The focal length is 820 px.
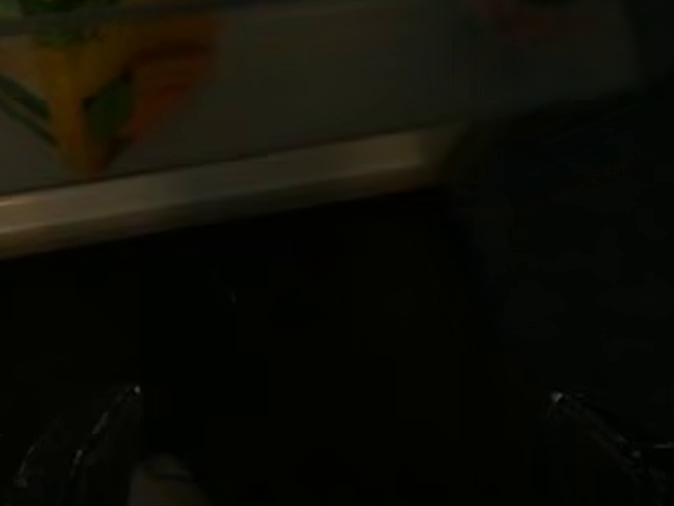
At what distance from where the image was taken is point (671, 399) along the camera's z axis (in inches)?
24.88

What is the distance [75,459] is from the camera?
80mm

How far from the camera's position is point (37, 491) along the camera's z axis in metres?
0.07

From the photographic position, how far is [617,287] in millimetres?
659

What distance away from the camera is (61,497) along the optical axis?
7.5 cm

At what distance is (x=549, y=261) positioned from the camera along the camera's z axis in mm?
656

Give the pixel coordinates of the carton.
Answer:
(77,5)

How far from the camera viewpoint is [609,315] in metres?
0.65

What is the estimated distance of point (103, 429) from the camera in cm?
8.7
